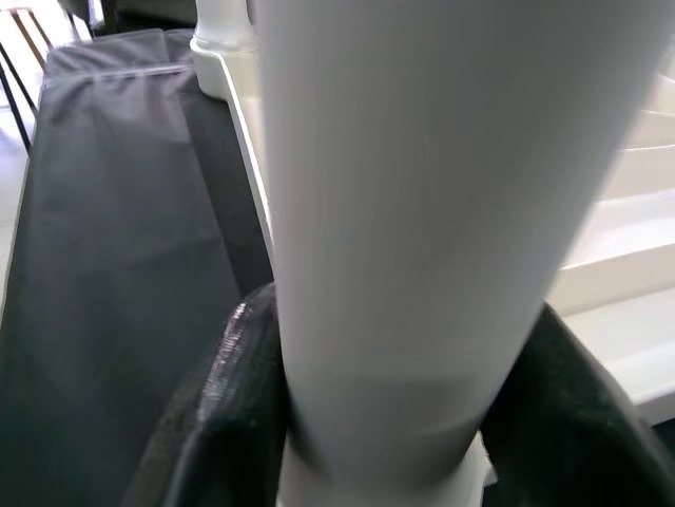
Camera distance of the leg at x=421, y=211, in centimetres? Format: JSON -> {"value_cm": 4.9}
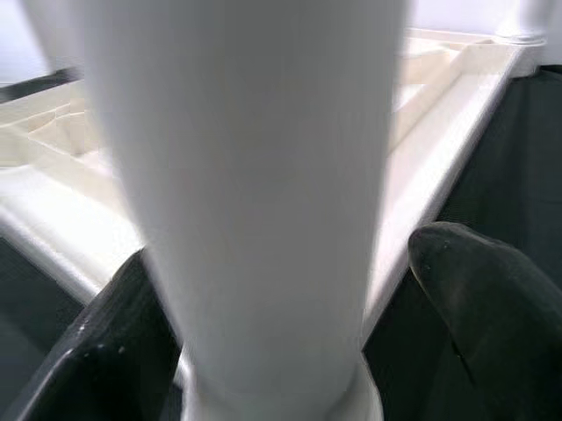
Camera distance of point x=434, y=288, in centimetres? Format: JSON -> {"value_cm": 8.5}
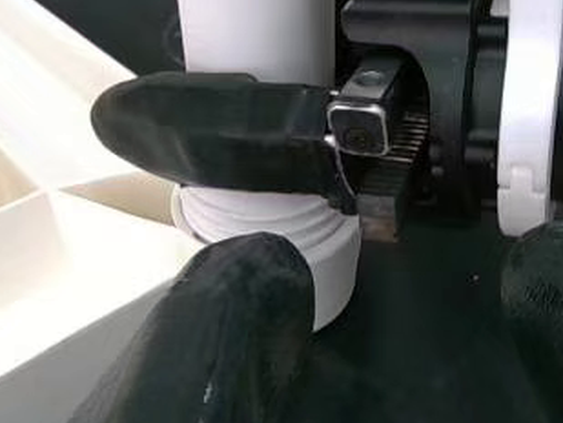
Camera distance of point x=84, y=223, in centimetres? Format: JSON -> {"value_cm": 20.5}
